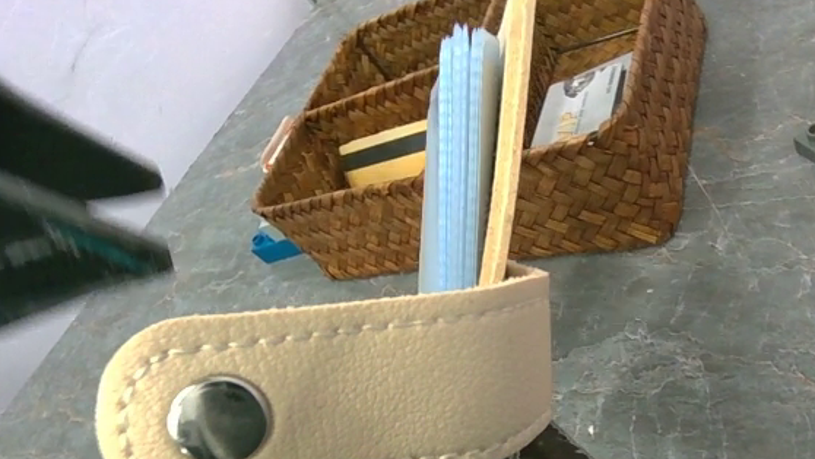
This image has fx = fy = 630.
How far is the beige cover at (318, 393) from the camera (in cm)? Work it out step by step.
True size: about 5.2 cm
Endpoints: (96, 430), (549, 356)
Size in pixels = sqrt((549 - 96)^2 + (430 - 356)^2) = 459 px
Distance = focal length * true size / size in pixels = 630 * 5.2 / 459 = 7.1 cm
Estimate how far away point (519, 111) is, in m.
0.090
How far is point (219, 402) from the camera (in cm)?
6.6
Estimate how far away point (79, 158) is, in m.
0.289
